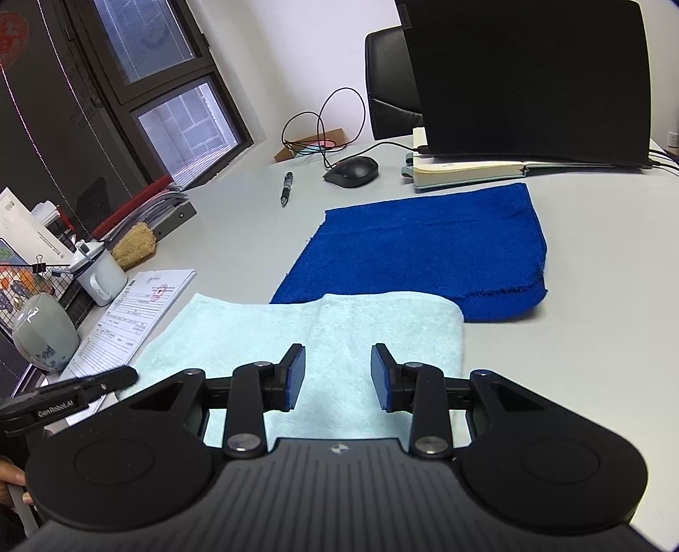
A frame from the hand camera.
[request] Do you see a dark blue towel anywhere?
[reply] Yes
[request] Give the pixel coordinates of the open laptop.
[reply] [531, 77]
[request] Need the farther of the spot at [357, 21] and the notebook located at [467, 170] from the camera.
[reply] spot at [357, 21]
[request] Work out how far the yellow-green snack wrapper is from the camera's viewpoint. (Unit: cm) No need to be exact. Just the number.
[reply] Not in this picture
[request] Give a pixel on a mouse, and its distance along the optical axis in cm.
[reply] [352, 170], 46 centimeters
